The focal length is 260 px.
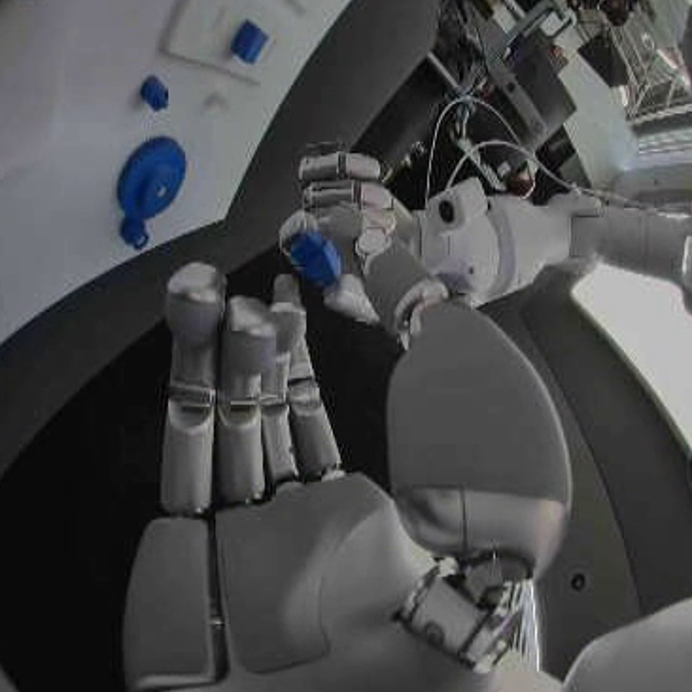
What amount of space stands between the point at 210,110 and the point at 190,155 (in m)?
0.04

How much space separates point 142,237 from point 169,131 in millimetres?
73

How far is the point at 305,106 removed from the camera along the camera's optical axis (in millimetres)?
281

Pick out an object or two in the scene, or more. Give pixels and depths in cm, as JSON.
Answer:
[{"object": "blue round knob", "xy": [150, 182], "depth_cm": 13.7}]

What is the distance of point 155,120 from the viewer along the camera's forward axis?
11.6 cm

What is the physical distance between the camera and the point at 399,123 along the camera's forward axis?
3.331 ft

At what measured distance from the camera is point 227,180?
0.854 ft

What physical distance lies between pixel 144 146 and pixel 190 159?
0.06 m

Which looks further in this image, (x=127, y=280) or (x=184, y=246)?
(x=184, y=246)

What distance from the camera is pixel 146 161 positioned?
0.409 ft

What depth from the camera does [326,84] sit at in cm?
27.2

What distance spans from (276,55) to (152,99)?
0.13 m

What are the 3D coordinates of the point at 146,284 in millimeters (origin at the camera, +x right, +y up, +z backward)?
(-242, 57, -248)

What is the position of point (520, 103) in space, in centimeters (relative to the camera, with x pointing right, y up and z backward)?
(80.6, 87.9, -78.2)

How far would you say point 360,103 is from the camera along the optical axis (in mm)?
413

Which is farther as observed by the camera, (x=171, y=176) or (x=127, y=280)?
(x=127, y=280)

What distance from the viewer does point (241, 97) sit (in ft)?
0.57

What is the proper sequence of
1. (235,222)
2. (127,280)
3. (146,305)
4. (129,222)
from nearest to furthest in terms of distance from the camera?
(129,222) → (127,280) → (146,305) → (235,222)
